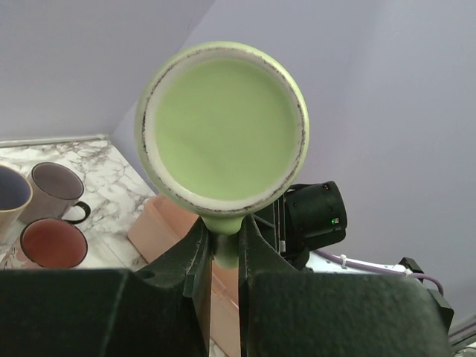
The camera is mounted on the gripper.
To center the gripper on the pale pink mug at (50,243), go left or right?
left

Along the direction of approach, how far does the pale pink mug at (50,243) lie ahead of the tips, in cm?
approx. 12.4 centimetres

